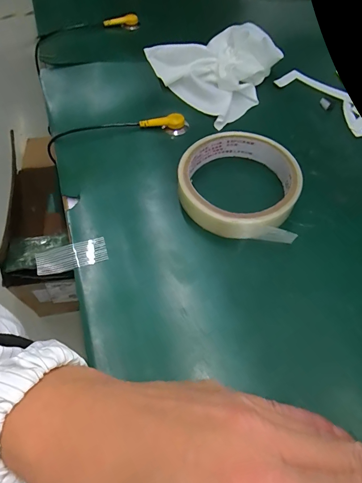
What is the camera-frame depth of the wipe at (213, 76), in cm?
33.2
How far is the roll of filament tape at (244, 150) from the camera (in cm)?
25.7
